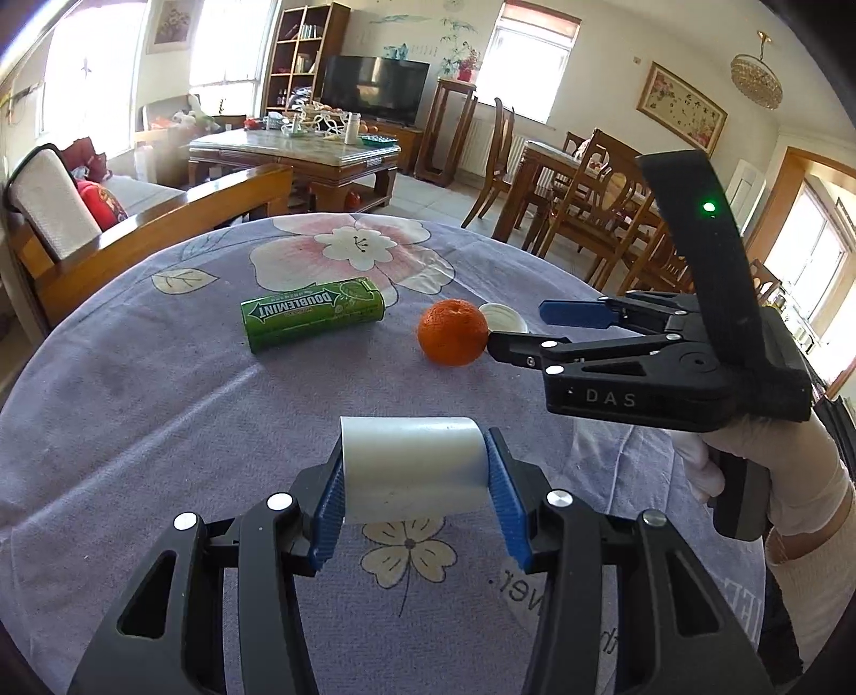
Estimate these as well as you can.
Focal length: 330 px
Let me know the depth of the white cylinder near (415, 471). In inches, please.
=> 4 in
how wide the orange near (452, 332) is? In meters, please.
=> 0.04 m
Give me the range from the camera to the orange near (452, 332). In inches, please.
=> 7 in
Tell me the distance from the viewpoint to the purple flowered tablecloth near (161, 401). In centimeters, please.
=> 12 cm
